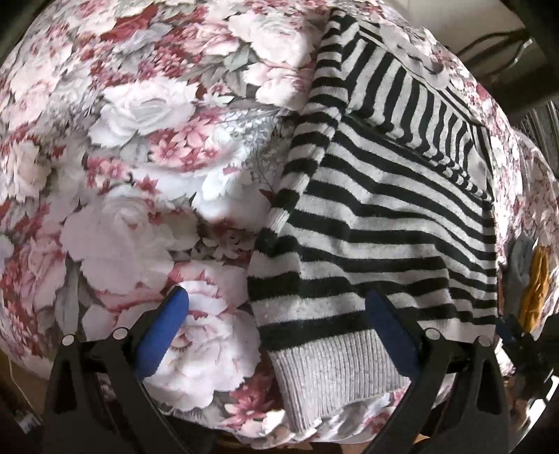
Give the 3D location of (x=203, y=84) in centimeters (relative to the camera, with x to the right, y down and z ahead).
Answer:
(-6.7, -13.2, 15.6)

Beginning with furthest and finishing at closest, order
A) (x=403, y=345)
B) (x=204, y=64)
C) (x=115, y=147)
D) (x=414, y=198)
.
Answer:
(x=414, y=198)
(x=204, y=64)
(x=115, y=147)
(x=403, y=345)

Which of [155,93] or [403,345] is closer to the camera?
[403,345]

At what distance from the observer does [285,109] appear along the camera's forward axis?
0.559ft

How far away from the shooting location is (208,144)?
0.484 ft

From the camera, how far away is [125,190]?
0.408ft

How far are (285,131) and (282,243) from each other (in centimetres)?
9.7

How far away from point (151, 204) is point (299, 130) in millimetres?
124

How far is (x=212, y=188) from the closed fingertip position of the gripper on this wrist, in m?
0.07

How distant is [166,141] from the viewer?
0.453ft

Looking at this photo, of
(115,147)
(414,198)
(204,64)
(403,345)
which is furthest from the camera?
(414,198)

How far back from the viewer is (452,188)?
0.21m

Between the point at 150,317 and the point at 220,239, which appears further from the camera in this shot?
the point at 220,239

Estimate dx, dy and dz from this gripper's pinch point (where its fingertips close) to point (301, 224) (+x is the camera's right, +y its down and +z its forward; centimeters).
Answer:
(1.8, -3.8, 2.4)

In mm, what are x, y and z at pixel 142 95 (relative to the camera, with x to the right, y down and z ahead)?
(-122, -122, 139)

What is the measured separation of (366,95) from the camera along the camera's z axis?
18.1 centimetres

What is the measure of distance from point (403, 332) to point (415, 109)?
0.26 m

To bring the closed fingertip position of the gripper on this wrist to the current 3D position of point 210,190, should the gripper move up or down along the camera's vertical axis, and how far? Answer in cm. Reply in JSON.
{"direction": "up", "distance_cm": 6.1}

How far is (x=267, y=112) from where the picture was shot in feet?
0.55

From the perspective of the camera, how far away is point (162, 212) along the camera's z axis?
0.13 metres

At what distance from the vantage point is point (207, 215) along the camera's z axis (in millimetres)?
139

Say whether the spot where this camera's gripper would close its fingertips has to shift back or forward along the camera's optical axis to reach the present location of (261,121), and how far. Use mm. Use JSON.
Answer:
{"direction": "forward", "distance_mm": 33}

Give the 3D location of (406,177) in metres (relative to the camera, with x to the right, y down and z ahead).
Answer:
(0.139, -0.054, 0.194)

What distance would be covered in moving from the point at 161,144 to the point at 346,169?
0.510ft

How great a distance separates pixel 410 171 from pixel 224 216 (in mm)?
199

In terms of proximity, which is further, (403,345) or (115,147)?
(115,147)

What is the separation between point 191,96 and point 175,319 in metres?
0.18
